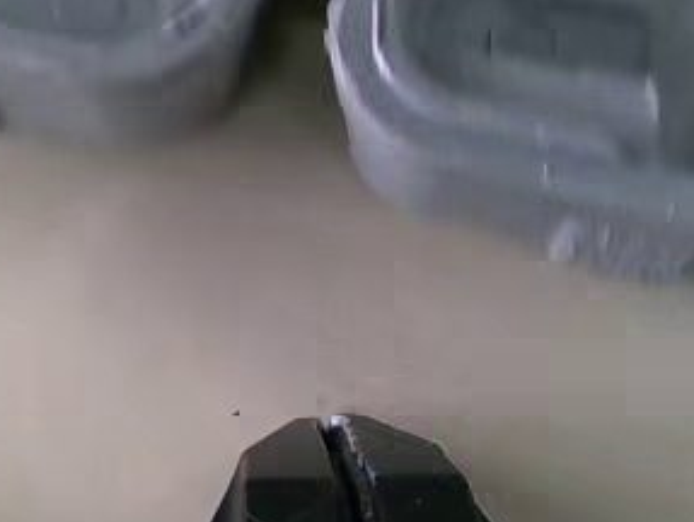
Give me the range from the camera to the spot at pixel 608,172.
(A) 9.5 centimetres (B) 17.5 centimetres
A

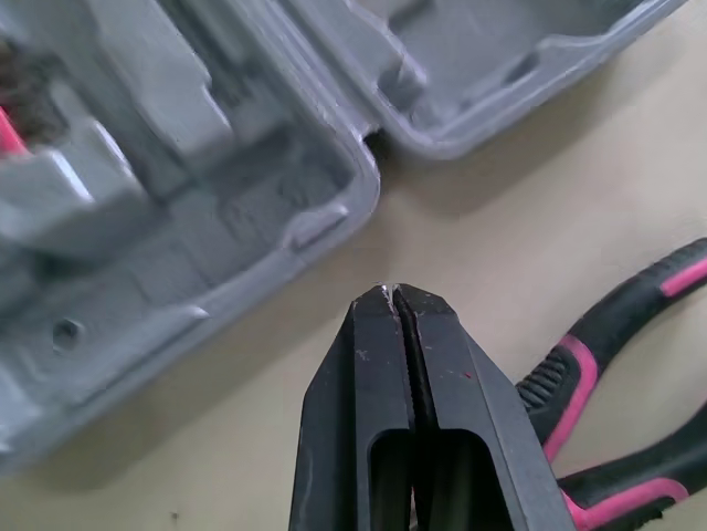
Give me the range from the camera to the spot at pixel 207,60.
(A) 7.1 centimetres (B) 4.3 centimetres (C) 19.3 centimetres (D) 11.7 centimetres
D

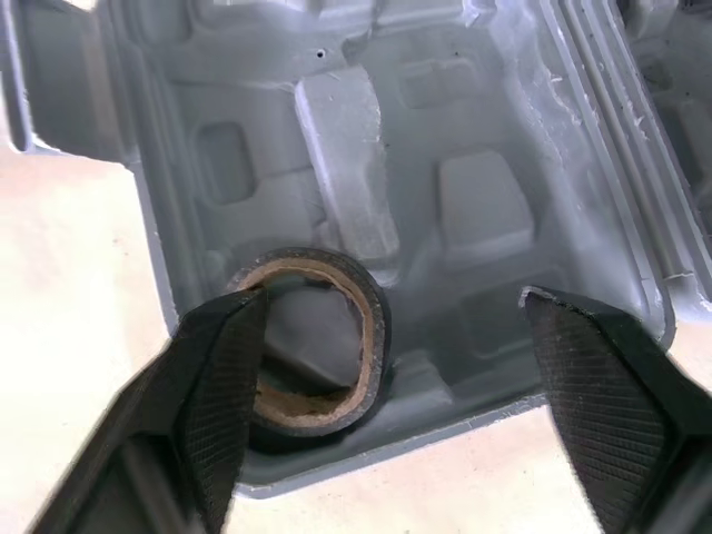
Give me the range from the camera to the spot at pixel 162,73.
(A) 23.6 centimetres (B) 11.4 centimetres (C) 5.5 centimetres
B

